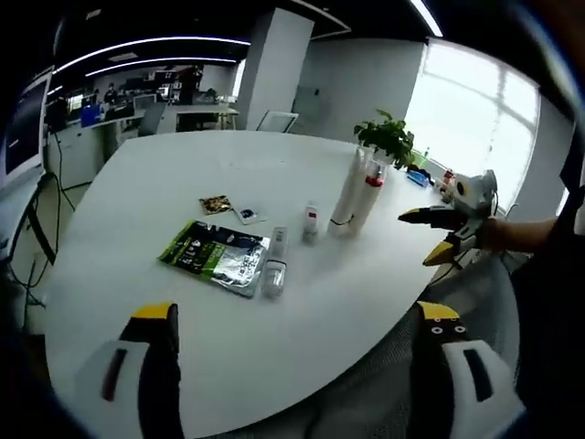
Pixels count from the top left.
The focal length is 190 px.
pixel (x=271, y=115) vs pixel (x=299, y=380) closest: pixel (x=299, y=380)
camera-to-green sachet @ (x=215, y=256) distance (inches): 10.8
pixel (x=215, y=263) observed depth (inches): 10.4
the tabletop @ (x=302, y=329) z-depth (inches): 8.5
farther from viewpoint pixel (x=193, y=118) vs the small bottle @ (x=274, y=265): pixel (x=193, y=118)
